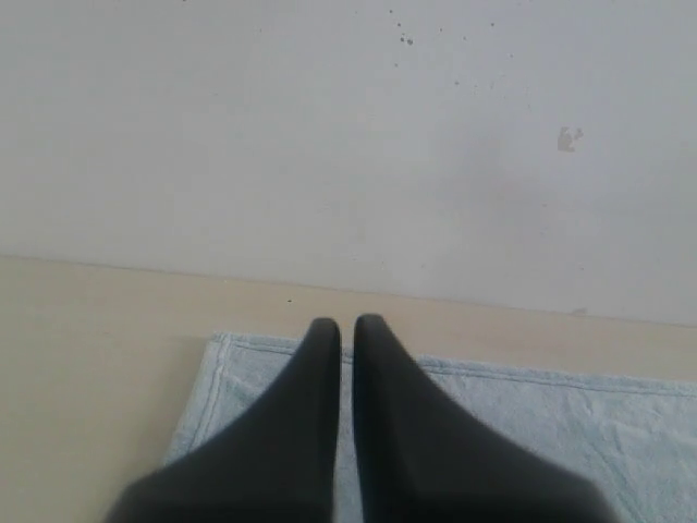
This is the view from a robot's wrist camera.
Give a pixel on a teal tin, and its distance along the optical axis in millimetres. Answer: no teal tin visible
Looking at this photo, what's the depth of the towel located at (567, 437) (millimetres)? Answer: 479 millimetres
